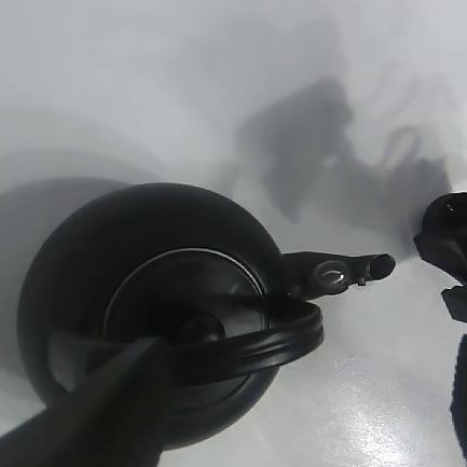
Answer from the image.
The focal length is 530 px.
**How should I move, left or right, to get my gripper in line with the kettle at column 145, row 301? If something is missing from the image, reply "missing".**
Left

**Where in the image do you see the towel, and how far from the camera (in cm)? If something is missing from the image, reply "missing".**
missing

